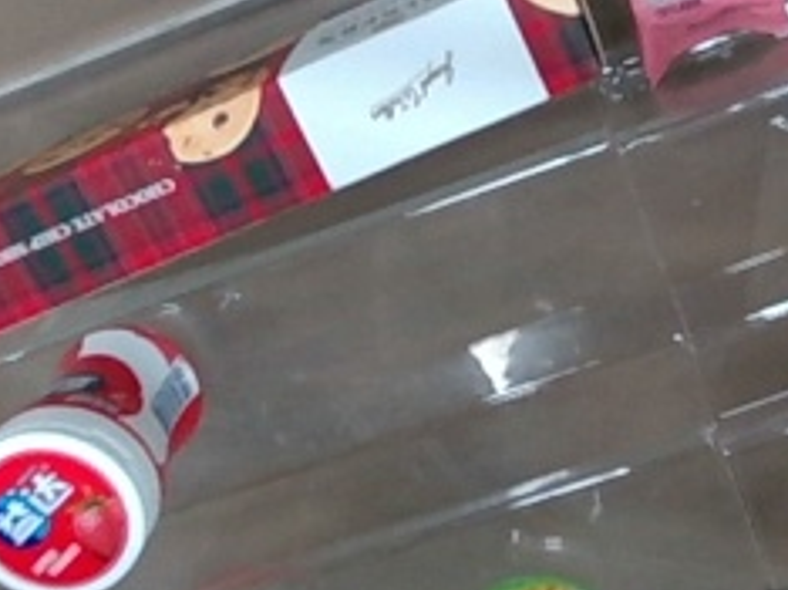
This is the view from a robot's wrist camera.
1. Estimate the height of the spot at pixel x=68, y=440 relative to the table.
Its height is 168 mm.
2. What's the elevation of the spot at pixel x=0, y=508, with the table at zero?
It's 170 mm up.
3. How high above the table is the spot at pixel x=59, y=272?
It's 109 mm up.
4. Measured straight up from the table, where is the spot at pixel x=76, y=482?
It's 170 mm up.
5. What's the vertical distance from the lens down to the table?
The camera is at 498 mm.
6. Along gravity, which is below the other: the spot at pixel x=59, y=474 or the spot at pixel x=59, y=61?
It's the spot at pixel x=59, y=61.
